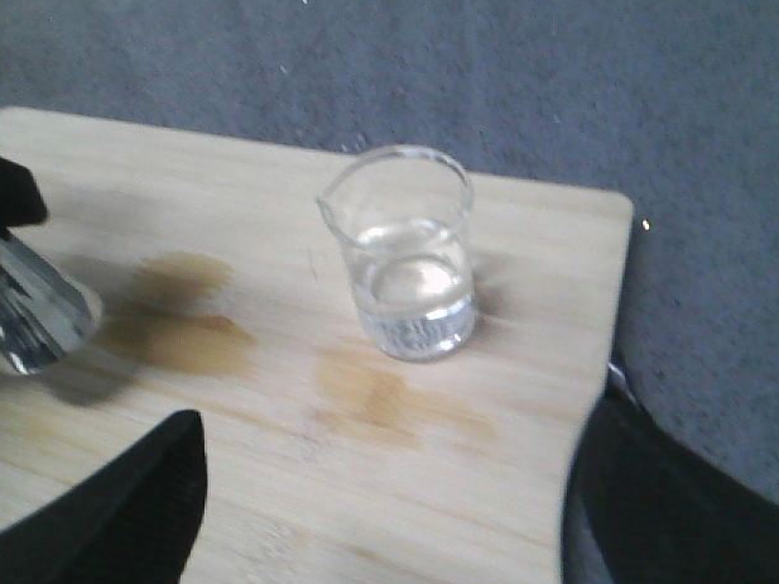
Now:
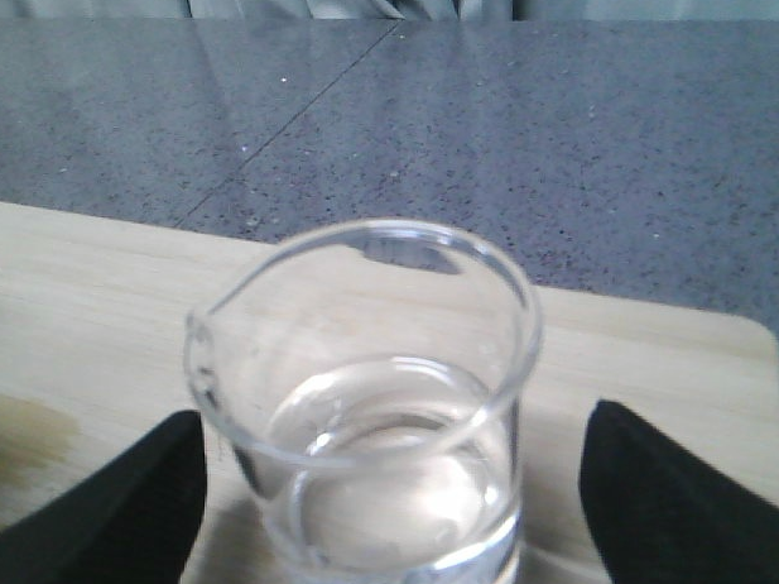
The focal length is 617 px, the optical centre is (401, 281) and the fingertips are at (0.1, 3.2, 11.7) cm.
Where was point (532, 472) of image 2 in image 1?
[482, 280]
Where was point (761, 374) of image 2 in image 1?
[620, 227]
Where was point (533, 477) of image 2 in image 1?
[483, 282]
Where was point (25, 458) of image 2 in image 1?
[206, 283]
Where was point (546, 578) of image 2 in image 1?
[487, 326]
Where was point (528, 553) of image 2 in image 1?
[479, 316]
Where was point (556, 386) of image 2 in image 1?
[500, 237]
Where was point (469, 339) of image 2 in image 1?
[443, 207]
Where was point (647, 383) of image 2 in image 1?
[551, 234]
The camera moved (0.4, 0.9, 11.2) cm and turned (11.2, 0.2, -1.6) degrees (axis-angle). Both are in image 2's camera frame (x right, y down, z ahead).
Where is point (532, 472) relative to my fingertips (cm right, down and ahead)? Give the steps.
Match in image 1: (482, 280)
Lens distortion: too large to triangulate
Depth by eye ≈ 13.4 cm
Right of the camera = (x - centre x) * depth / focal length = (532 - 401) * 13.4 / 617 = 2.8 cm
Down from the camera = (y - centre y) * depth / focal length = (472 - 281) * 13.4 / 617 = 4.1 cm
From the fingertips = (right, down, depth) - fingertips = (2.8, 4.1, 13.4) - (0.1, 3.2, 11.7) = (2.7, 0.9, 1.7) cm
Between the fingers? maybe
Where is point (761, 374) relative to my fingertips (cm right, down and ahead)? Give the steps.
Match in image 1: (620, 227)
Lens distortion: small
Corrected for the turn = (620, 227) rotated by (-11.2, -0.2, 1.6) degrees = (618, 354)
Shift in x = 618 - 761 = -143 px
Pixels from centre = 618 - 401 = 217 px
Depth = (focal length * move right - pixels from centre * move ahead) / shift = (617 * 0.4 - 217 * 11.2) / (-143) = (246.8 - 2430.4) / (-143) = -2183.6 / (-143) = 15.3 cm
Right of the camera = (x - centre x) * depth / focal length = (761 - 401) * 15.3 / 617 = 8.9 cm
Down from the camera = (y - centre y) * depth / focal length = (374 - 281) * 15.3 / 617 = 2.3 cm
From the fingertips = (right, down, depth) - fingertips = (8.9, 2.3, 15.3) - (0.1, 3.2, 11.7) = (8.8, -0.9, 3.6) cm
Between the fingers? no
